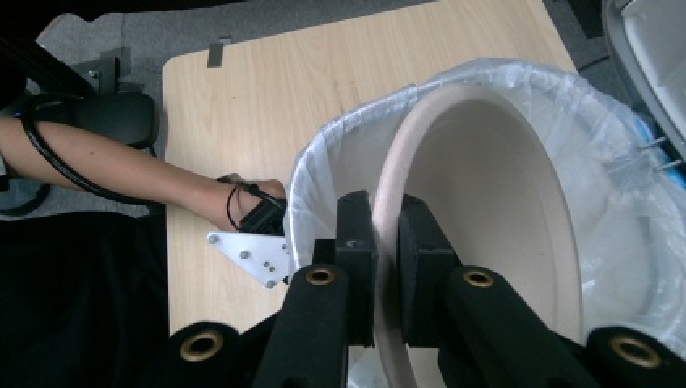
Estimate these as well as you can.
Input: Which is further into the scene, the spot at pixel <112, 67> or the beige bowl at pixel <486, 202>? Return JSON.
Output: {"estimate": "spot at pixel <112, 67>"}
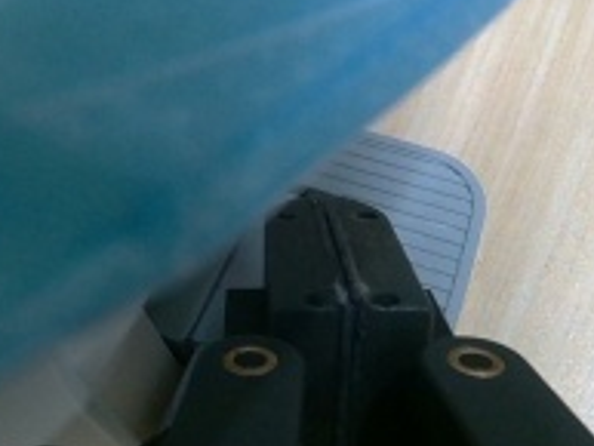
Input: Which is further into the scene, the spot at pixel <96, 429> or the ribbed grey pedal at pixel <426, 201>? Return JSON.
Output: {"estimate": "ribbed grey pedal at pixel <426, 201>"}
